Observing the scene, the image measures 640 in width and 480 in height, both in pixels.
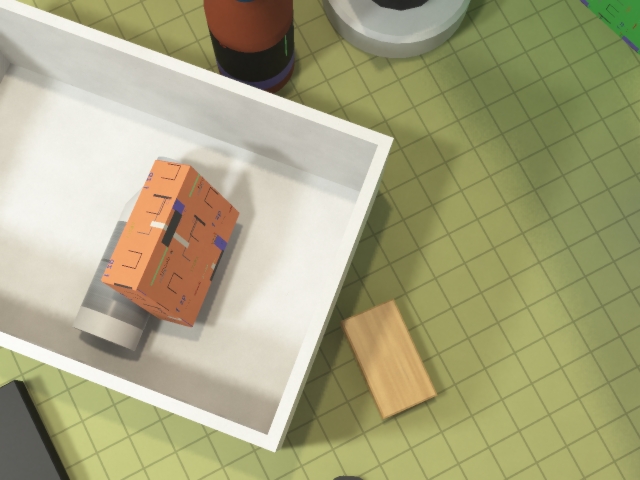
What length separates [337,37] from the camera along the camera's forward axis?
2.314 feet

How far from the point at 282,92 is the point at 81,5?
170 millimetres

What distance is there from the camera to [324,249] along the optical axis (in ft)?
2.191

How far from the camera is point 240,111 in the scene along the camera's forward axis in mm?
600

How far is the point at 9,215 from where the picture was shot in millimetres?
670

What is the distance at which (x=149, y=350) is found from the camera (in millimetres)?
651

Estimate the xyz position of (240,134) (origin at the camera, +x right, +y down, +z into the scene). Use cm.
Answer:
(-5.6, -7.4, 65.0)

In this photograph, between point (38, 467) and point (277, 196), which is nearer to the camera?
point (38, 467)

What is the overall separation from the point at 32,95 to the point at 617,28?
0.444 m

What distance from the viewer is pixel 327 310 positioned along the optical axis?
21.30 inches

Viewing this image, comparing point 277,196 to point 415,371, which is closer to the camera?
point 415,371

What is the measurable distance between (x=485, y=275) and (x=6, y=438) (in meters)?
0.351

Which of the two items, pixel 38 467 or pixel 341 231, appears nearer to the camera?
pixel 38 467

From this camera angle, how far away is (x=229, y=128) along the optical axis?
2.119 feet

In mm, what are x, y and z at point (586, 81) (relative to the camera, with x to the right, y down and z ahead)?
(202, -120, 701)

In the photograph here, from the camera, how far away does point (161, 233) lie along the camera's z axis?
1.886ft

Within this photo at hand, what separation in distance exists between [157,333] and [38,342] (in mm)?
84

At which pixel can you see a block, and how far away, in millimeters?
[388,359], 635 millimeters
